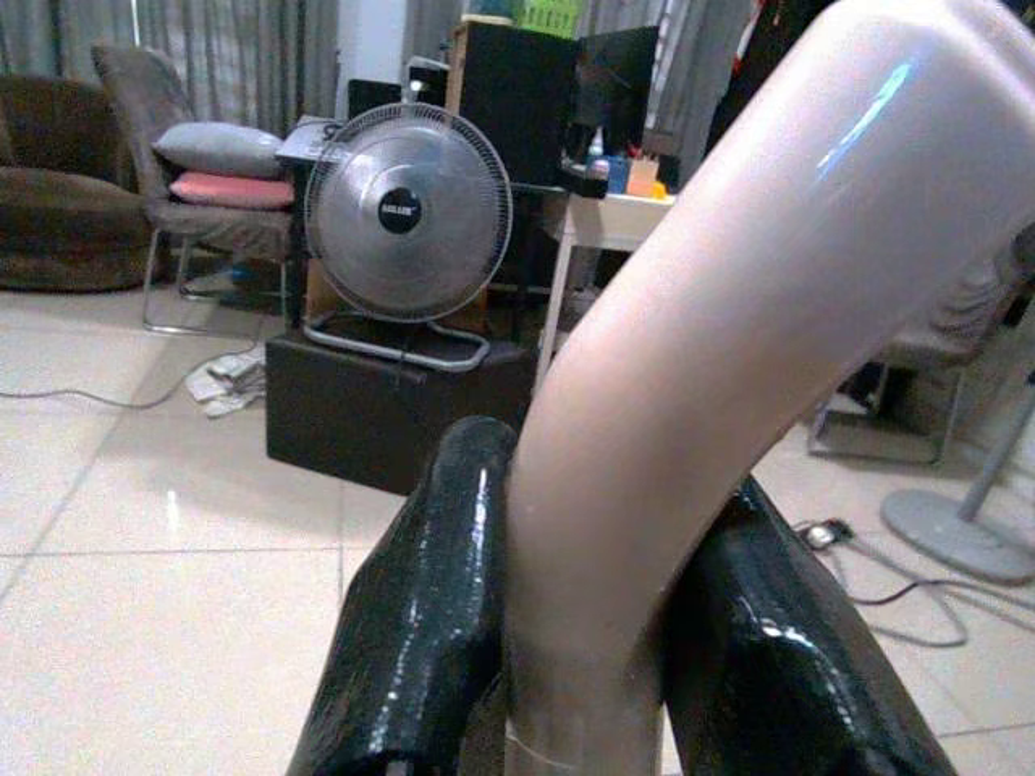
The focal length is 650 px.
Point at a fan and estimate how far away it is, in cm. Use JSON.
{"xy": [408, 194], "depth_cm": 117.8}
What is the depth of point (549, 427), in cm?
6.4
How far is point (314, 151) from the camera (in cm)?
130.7
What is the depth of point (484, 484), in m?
0.066
